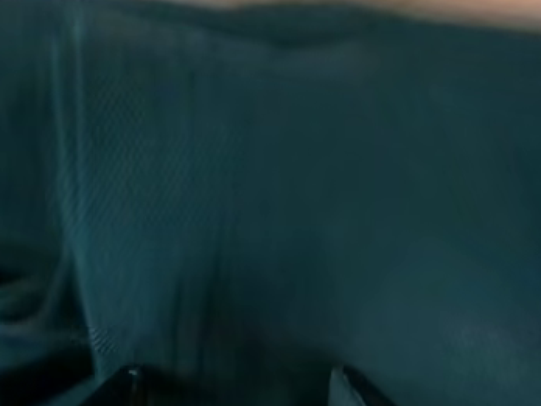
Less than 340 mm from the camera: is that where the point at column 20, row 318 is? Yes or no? Yes.
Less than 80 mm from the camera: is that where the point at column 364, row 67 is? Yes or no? No.
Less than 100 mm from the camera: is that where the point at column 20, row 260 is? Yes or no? No.
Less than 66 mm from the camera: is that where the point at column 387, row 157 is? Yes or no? No.
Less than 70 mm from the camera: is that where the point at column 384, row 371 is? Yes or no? No.
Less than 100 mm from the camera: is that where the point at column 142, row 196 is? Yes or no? No.
